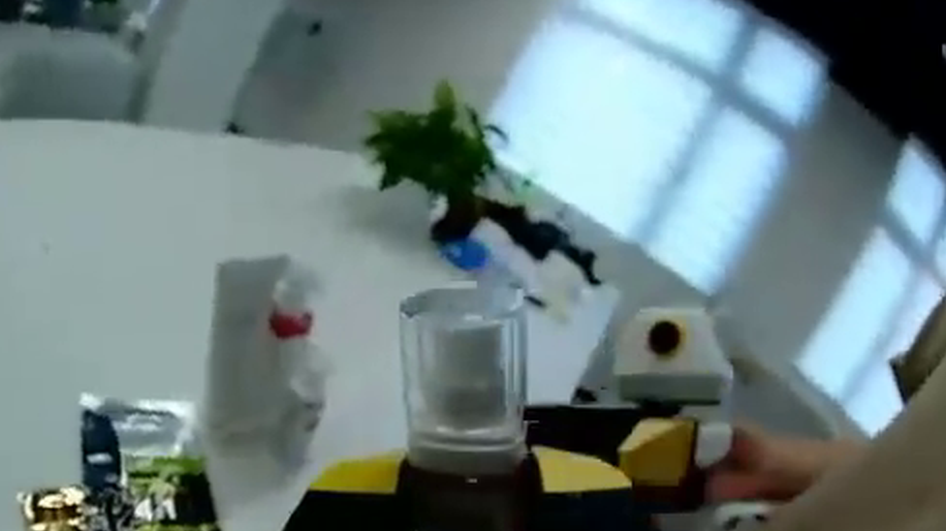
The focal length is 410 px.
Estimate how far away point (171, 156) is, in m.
0.757
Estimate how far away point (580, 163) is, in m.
2.156
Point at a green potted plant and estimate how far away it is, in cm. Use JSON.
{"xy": [439, 150], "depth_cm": 98.4}
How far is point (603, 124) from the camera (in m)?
2.069
